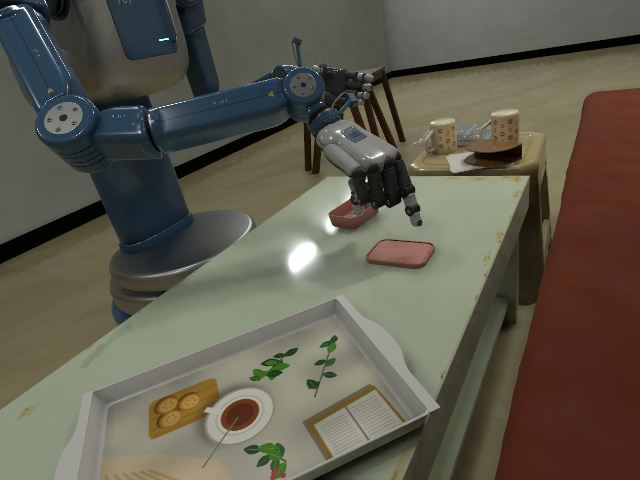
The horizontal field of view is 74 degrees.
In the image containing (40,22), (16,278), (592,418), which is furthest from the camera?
(16,278)

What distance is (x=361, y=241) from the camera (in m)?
0.92

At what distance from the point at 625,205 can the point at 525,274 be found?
537mm

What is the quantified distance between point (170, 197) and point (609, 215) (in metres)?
1.32

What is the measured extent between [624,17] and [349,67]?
3415 millimetres

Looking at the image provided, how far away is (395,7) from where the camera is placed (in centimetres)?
649.1

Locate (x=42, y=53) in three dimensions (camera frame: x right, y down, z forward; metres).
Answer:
(-0.541, -0.363, 0.825)

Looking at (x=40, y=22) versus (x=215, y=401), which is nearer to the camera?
(x=215, y=401)

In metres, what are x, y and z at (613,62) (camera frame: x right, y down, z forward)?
(3.096, -1.872, 4.468)

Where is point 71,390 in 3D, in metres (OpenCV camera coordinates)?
(-0.385, 0.233, 0.657)

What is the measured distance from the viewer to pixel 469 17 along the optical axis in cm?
605.2

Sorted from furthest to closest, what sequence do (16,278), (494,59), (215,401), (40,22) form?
(494,59) → (16,278) → (40,22) → (215,401)

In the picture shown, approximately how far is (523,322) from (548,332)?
0.79 meters

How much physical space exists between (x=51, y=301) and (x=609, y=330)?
214.8 centimetres

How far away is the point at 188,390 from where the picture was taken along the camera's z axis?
601 millimetres

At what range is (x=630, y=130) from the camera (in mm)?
1078

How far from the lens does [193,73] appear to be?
154.3cm

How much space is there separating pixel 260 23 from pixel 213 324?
4.26m

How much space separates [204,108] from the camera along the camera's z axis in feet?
2.54

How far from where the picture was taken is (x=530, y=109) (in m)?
3.38

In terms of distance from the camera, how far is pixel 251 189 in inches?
114.45

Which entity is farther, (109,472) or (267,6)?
(267,6)

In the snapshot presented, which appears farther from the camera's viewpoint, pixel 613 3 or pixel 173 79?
pixel 613 3
